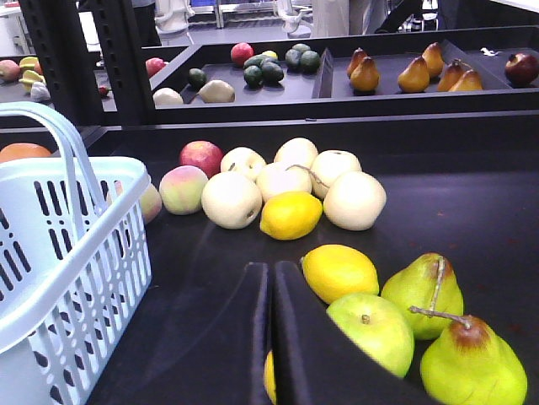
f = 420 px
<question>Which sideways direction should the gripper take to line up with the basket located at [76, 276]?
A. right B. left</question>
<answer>B</answer>
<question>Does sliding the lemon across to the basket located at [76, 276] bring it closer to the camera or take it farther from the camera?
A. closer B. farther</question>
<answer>A</answer>
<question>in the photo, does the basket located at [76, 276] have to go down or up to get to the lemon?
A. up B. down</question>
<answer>A</answer>
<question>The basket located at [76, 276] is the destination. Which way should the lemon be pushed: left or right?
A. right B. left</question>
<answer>B</answer>
